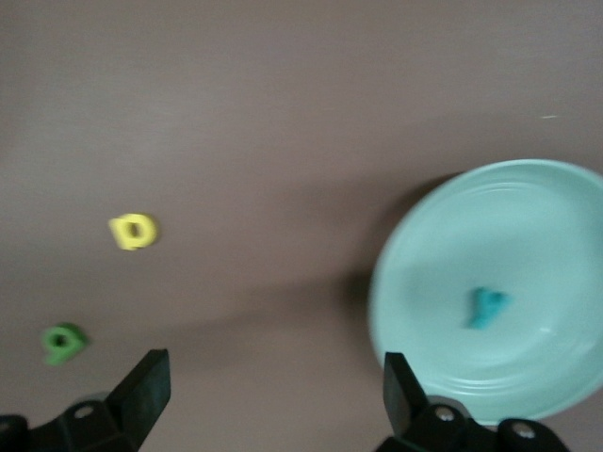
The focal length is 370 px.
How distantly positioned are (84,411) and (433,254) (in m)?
0.23

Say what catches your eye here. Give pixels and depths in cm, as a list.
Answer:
- green plate [498, 282]: 27.2 cm

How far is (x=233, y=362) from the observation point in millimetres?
288

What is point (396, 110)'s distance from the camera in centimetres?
25.1

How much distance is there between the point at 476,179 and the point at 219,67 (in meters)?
0.19

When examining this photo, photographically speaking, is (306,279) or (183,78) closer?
(183,78)

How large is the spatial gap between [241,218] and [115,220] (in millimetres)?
91

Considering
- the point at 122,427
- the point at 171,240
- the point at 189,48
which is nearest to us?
the point at 122,427

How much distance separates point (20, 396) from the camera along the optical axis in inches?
11.45

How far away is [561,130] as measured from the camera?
25.5 cm

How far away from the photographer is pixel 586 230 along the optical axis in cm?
25.9

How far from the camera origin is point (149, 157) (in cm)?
25.5

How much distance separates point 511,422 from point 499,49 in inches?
9.39

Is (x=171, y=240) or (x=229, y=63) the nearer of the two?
(x=229, y=63)

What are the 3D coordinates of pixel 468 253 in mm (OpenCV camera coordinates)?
(121, 19, 266)

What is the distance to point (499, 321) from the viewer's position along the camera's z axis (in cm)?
27.9

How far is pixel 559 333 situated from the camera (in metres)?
0.28

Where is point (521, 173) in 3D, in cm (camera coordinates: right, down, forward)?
(14.6, -3.6, 24.3)
